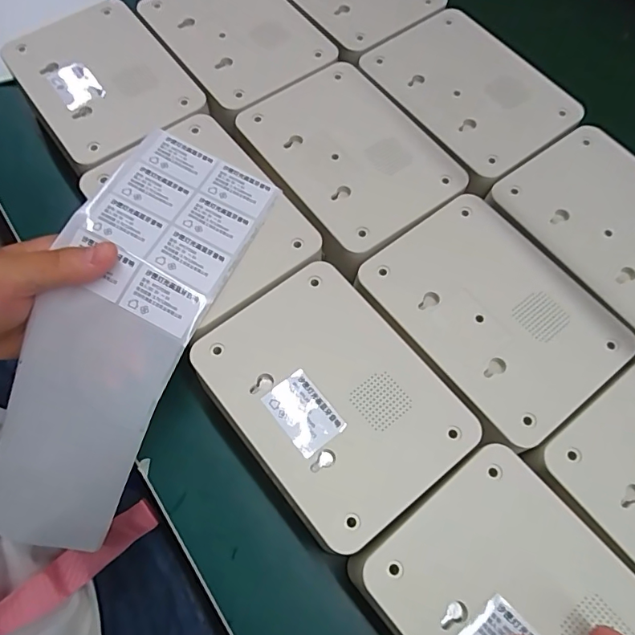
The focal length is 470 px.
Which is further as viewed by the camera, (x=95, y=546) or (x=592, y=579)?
(x=95, y=546)

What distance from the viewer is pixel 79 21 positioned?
0.363 m

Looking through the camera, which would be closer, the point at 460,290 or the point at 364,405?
the point at 364,405

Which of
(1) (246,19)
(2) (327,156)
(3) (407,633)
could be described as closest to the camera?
(3) (407,633)

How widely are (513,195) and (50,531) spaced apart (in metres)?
0.375

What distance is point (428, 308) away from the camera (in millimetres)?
280

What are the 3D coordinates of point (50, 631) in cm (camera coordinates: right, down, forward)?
(-20.8, 24.4, 33.8)

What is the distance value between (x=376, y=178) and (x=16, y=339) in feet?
0.820

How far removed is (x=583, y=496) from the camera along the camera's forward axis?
23.8cm

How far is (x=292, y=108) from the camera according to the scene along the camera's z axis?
339 mm

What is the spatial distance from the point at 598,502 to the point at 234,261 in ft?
0.768

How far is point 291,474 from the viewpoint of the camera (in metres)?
0.235

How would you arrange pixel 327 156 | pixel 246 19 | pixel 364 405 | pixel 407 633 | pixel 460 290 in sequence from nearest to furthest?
pixel 407 633
pixel 364 405
pixel 460 290
pixel 327 156
pixel 246 19

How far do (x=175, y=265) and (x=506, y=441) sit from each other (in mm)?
208

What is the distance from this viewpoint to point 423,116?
1.106ft

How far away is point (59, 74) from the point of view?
0.341 m

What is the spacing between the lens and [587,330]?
0.919ft

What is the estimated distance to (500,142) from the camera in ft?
1.087

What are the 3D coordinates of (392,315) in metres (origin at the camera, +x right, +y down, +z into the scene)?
(0.043, 0.000, 0.276)

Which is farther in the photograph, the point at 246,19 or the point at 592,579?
the point at 246,19

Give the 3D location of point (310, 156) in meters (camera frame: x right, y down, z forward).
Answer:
(-0.006, -0.107, 0.321)

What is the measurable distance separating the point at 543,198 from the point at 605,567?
21.5cm

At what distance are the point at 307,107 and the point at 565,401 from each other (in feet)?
0.835
